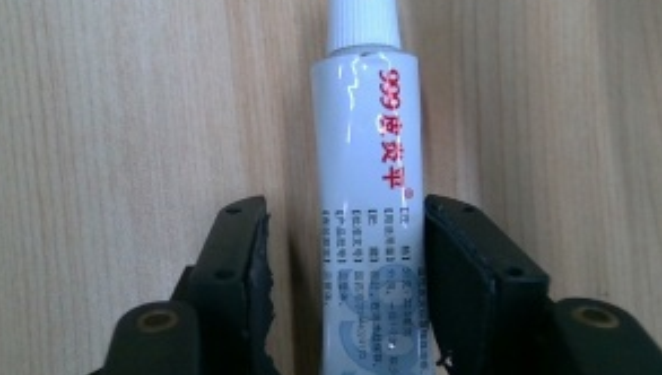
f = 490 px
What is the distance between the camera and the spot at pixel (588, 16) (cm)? around 11.4 cm
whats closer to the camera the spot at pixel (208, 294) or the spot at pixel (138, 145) the spot at pixel (208, 294)
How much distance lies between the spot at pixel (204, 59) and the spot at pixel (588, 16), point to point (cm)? around 8.7 cm
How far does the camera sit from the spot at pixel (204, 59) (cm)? around 11.0 cm
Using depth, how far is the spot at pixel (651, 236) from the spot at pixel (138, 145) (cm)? around 11.7 cm
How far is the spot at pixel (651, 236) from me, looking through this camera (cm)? around 11.3 cm
